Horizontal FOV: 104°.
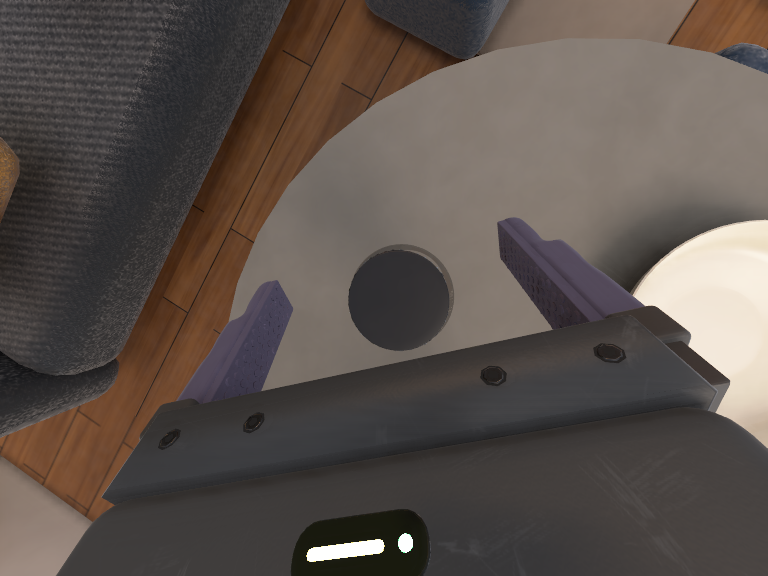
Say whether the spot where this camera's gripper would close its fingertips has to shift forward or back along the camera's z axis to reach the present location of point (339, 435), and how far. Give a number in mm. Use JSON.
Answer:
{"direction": "back", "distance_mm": 96}

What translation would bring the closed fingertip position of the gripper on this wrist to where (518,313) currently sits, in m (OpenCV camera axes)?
(0.150, 0.039, 0.188)

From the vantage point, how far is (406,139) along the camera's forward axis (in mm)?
342

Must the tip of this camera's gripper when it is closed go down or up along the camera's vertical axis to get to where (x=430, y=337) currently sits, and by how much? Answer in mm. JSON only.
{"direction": "down", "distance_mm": 47}

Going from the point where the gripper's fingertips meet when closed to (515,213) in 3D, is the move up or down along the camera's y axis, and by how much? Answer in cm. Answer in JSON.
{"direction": "up", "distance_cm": 7.3}

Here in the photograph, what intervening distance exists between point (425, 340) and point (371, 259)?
0.073 m

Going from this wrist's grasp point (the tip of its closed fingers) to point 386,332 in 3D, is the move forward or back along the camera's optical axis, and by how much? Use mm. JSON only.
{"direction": "forward", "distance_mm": 76}

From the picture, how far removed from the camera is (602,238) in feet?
1.064

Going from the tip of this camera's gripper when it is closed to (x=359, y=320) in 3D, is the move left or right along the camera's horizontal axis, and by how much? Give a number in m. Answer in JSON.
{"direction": "left", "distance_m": 0.020}

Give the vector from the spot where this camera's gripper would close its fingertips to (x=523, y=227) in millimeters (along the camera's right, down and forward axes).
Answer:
(57, -16, -26)

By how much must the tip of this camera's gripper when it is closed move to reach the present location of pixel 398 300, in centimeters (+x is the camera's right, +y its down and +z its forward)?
(0.9, 1.9, 7.3)

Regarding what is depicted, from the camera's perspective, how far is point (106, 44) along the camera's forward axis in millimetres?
701

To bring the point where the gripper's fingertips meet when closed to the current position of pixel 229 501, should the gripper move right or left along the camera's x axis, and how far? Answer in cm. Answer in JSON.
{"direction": "left", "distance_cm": 2.8}

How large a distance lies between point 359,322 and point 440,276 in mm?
70

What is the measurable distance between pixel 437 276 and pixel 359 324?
6.9 cm

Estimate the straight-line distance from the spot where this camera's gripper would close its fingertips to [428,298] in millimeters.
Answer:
79

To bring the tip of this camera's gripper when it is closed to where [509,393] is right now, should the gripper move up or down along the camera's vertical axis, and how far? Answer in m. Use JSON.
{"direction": "down", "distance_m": 0.029}

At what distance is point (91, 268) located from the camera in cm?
77.9

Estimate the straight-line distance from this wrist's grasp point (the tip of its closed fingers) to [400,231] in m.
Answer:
0.207

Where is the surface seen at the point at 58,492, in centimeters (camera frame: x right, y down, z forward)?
(-139.8, 87.8, 129.5)
